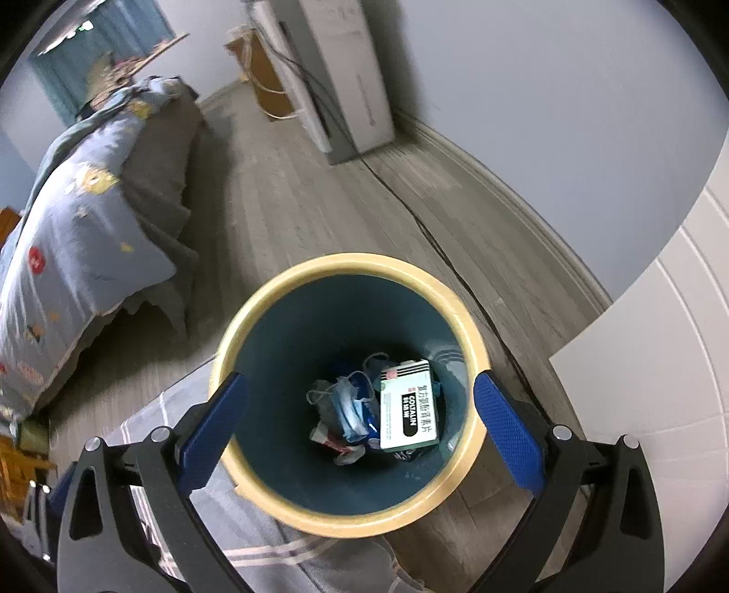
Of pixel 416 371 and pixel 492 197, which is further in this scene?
pixel 492 197

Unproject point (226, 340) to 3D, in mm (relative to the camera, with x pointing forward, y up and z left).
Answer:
(264, -43, 140)

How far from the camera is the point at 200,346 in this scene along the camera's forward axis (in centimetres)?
60.5

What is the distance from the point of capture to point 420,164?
70.5 cm

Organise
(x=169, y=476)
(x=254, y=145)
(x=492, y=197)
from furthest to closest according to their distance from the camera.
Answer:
(x=254, y=145) → (x=492, y=197) → (x=169, y=476)

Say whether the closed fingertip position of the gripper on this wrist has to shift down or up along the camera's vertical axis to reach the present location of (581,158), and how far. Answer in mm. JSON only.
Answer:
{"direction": "up", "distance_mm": 245}

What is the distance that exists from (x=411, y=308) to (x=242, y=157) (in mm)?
1109

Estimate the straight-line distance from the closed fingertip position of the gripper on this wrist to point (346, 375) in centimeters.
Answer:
32.0

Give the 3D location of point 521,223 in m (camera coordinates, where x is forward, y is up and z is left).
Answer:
(0.508, 0.158, -0.339)

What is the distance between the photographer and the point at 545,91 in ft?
0.853

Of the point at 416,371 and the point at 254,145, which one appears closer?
the point at 416,371

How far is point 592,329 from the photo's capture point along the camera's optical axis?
0.260m

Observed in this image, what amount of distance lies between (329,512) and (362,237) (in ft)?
1.795

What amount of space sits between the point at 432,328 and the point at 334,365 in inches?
7.59

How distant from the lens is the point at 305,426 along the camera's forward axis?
358 mm

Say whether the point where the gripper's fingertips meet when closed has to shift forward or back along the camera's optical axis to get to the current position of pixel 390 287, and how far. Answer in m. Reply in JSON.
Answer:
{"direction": "forward", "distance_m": 0.145}

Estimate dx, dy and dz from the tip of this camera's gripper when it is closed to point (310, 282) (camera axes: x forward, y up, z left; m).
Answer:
(0.156, 0.053, 0.053)

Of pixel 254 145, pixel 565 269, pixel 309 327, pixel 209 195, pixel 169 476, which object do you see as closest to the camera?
pixel 169 476

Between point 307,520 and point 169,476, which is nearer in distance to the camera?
point 169,476

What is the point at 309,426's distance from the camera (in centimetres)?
36.6

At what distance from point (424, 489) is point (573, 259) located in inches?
18.36

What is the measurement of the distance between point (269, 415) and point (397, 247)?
42.6 centimetres

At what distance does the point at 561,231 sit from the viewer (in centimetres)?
41.0

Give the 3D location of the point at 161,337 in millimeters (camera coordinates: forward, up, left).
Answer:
(656, -114, 580)

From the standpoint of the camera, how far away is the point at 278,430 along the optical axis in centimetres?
30.4

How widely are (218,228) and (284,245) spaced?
30.7 cm

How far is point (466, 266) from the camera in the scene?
530 mm
